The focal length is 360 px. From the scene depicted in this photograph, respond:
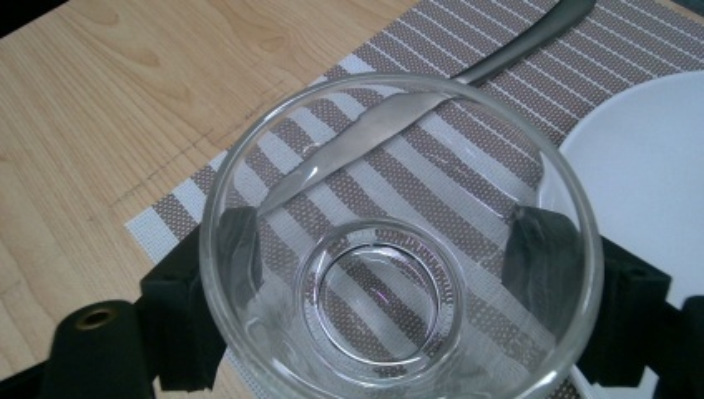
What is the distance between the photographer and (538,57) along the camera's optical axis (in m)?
0.200

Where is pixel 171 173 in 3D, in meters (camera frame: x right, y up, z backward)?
(-0.091, 0.014, -0.182)

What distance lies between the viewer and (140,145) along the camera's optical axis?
0.190 metres

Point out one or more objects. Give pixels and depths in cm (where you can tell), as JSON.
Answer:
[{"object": "knife", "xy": [500, 55], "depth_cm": 19.4}, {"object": "clear drinking glass", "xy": [399, 250]}, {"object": "white plate", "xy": [648, 167], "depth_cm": 16.4}, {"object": "striped placemat", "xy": [500, 140]}]

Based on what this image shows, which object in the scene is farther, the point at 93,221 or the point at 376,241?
the point at 93,221

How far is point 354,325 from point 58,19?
0.866ft

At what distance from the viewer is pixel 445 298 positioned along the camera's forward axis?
0.133 meters

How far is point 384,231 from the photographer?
147mm

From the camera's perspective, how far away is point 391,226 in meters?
0.147

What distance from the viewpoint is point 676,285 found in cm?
14.6

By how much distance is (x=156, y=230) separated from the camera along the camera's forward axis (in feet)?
0.560

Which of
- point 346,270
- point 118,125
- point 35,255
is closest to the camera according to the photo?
point 346,270

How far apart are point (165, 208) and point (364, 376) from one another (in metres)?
0.123

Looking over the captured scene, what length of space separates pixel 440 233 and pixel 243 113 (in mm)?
122

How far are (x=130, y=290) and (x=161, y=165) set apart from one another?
2.47 inches

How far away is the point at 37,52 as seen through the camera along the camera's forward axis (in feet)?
0.717

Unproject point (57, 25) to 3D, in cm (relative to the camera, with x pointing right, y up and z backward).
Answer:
(-18.5, 11.0, -22.6)

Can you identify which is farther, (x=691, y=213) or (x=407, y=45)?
(x=407, y=45)
